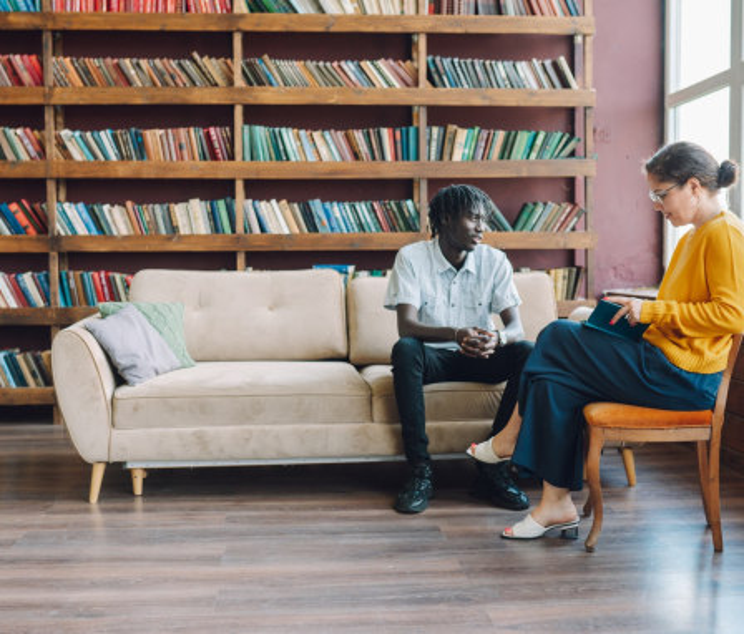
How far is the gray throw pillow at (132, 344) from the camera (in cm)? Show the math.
Opposite edges: (83, 325), (181, 367)
Physical size ≈ 39.3 cm
Size in the image = √((181 − 83)² + (367 − 325)²) = 107 px
Focal length ≈ 750 px
Depth = focal length × physical size ÷ size in the image = 750 × 39.3 ÷ 107 = 275.5 cm
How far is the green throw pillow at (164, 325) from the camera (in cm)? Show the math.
Opposite edges: (98, 305), (193, 363)
Physical size ≈ 45.5 cm
Size in the image = √((193 − 98)² + (363 − 305)²) = 111 px
Depth = focal length × physical size ÷ size in the image = 750 × 45.5 ÷ 111 = 307.4 cm
